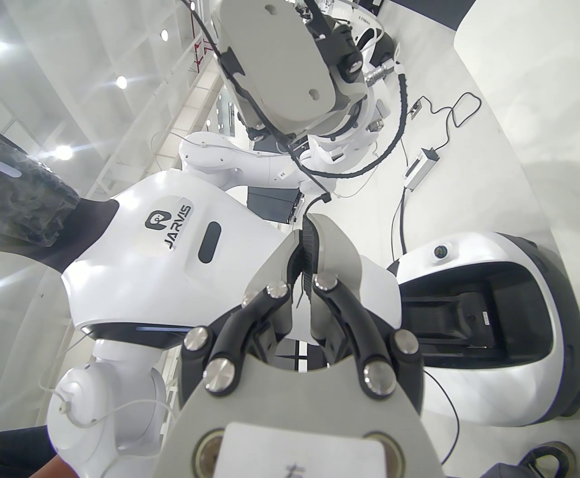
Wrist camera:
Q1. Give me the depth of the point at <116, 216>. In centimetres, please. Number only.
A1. 30.9

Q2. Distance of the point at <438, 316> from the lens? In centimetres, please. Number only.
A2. 73.1

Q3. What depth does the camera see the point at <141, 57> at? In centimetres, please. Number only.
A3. 393.4

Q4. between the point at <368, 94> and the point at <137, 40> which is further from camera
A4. point at <137, 40>

